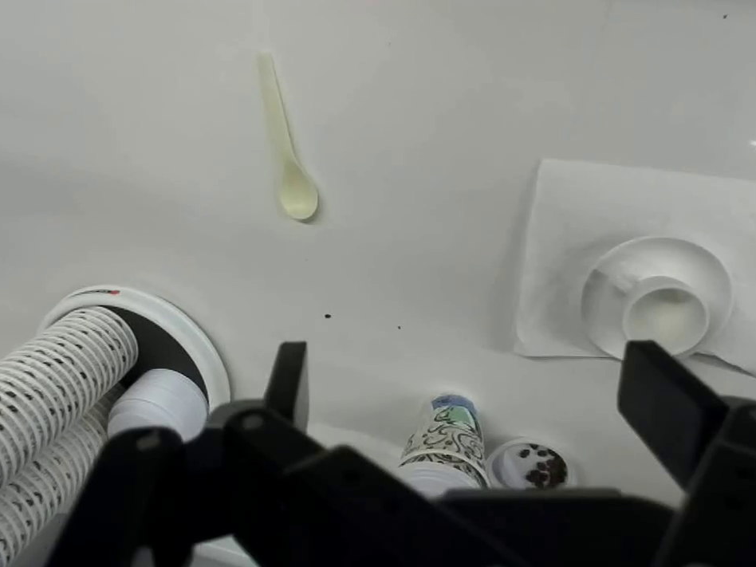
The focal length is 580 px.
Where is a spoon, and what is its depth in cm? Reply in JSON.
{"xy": [285, 147], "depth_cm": 52.7}
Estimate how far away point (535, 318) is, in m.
0.528
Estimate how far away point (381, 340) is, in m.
0.588
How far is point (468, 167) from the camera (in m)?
0.499
